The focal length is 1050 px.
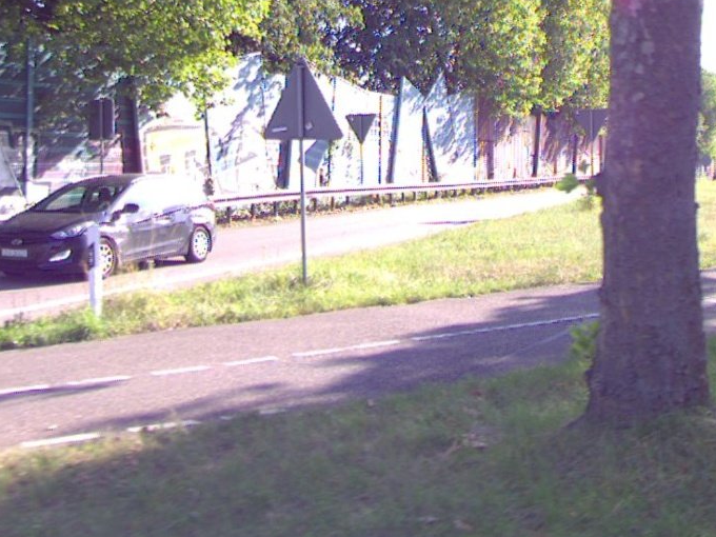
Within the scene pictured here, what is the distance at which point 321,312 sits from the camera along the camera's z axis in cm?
1149

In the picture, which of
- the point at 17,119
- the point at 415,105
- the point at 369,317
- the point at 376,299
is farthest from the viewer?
the point at 415,105

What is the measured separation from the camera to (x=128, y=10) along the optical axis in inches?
950

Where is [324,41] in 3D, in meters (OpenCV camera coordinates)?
(-1.20, -7.85, 37.07)

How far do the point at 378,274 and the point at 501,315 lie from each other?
11.8ft

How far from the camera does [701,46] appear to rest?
4.67 m

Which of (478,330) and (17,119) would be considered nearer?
(478,330)

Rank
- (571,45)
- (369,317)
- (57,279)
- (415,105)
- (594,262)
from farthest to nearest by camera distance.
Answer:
(571,45)
(415,105)
(594,262)
(57,279)
(369,317)

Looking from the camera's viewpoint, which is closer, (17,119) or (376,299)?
(376,299)

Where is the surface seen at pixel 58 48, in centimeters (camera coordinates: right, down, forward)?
(-642, -452, 2199)

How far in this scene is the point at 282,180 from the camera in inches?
1283

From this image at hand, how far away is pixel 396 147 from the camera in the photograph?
4120cm

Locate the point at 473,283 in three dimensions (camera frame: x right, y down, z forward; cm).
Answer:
(147, 18, 1345)

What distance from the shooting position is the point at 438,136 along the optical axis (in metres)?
45.7

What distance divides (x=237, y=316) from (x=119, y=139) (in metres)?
14.5

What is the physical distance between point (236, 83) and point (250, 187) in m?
3.40

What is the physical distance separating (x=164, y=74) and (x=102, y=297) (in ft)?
48.5

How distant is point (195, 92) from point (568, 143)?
47.0 meters

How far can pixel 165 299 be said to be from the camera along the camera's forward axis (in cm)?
1166

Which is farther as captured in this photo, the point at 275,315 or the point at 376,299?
the point at 376,299

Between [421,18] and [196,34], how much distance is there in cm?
2358

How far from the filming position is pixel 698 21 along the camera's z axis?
459cm

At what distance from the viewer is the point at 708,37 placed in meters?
4.65
